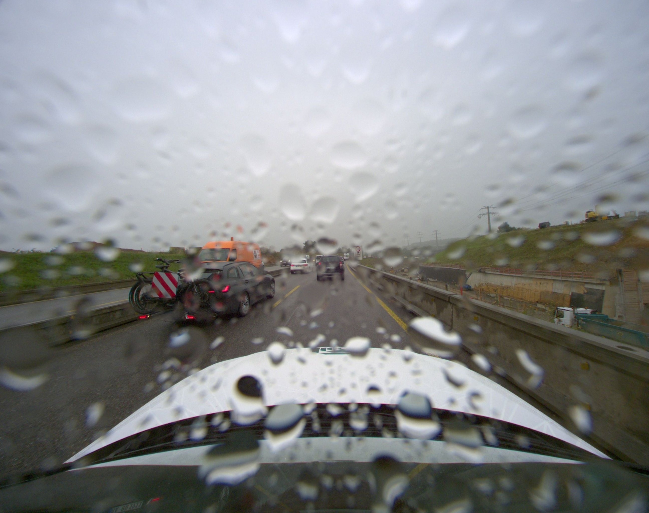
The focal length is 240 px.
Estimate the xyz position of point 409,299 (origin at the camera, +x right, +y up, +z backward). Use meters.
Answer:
(2.20, -1.21, -6.63)

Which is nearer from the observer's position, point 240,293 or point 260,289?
point 240,293

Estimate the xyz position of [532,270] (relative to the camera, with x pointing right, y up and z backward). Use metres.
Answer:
(39.20, -2.85, -46.74)

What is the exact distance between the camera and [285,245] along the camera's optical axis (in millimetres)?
21935

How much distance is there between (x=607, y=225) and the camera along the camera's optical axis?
47.2m

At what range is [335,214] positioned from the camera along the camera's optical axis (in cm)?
3423

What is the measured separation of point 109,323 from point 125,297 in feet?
1.55

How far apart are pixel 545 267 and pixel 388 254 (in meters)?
38.4

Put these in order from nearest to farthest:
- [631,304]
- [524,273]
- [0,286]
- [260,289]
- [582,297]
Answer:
[260,289] < [0,286] < [631,304] < [582,297] < [524,273]

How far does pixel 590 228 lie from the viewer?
5062cm

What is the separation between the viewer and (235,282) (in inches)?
233

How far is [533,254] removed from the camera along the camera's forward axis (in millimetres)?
57609

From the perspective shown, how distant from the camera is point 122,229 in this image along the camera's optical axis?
441cm

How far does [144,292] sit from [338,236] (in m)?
30.6

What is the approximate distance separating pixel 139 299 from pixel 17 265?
2087cm

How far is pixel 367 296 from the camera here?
111ft

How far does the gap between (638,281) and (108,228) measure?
54056 mm

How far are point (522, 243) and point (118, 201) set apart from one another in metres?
85.9

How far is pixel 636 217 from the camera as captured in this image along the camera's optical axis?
153 ft

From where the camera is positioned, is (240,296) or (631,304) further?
(631,304)

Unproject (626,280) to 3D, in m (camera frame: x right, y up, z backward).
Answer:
(40.47, -3.35, -33.00)

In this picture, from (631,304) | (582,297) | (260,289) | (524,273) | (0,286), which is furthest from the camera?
(524,273)

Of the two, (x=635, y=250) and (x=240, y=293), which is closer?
(x=240, y=293)
